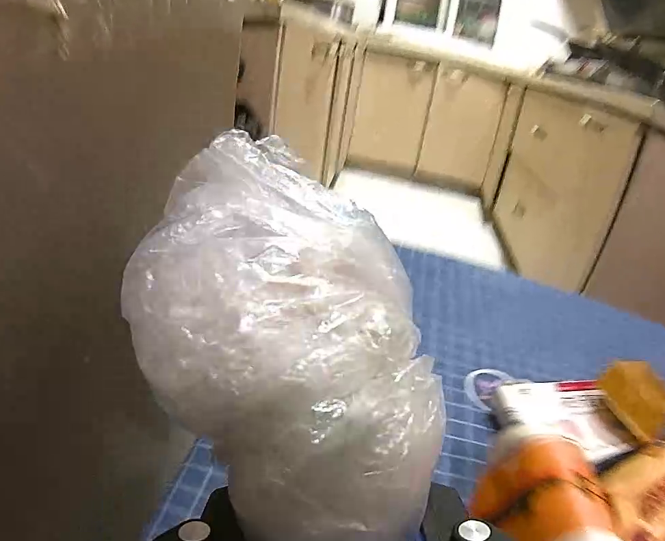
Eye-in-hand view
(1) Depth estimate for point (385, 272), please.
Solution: 3.6 inches.
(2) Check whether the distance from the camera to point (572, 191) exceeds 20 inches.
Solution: Yes.
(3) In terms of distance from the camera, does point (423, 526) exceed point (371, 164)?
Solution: No.
